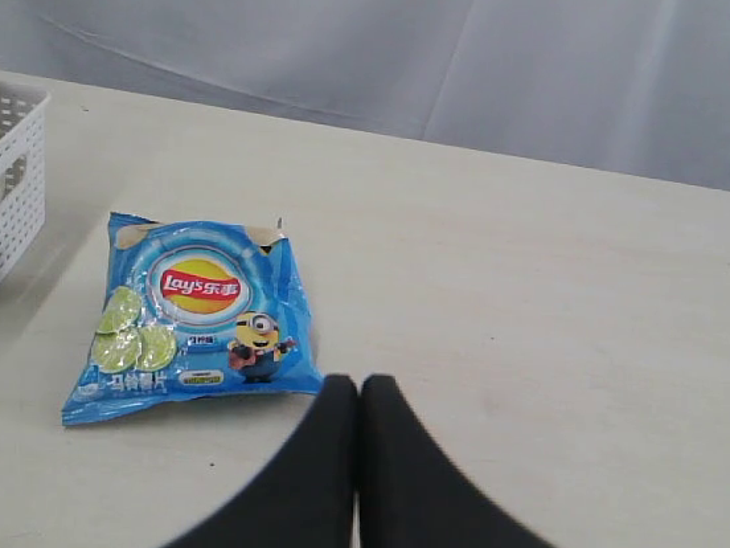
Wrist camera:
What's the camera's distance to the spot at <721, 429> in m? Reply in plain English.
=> Roughly 0.41 meters.
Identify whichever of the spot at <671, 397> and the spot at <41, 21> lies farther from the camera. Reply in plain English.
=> It would be the spot at <41, 21>.
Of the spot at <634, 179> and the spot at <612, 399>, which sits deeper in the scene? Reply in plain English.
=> That's the spot at <634, 179>.
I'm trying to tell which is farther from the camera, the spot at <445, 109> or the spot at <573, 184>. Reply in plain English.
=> The spot at <445, 109> sits farther back.
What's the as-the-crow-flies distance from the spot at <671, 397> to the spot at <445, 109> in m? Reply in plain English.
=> I'd say 0.55 meters.
